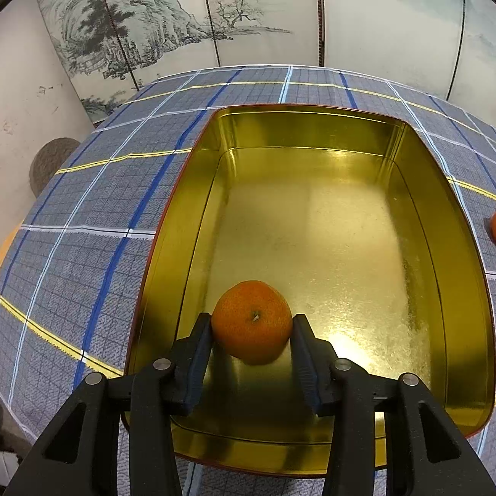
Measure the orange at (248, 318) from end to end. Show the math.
True size ≈ 3.8 cm
Endpoints: (217, 301), (287, 341)
Apparent size = √((287 - 217)² + (341 - 301)²) = 81 px
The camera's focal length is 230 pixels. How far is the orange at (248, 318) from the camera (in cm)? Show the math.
Depth = focal length · true size / apparent size = 230 · 3.8 / 81 = 10.8 cm
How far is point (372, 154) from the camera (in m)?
0.193
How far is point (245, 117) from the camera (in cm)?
18.0
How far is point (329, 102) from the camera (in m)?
0.261
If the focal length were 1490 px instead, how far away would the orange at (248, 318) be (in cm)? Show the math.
Depth = focal length · true size / apparent size = 1490 · 3.8 / 81 = 69.9 cm
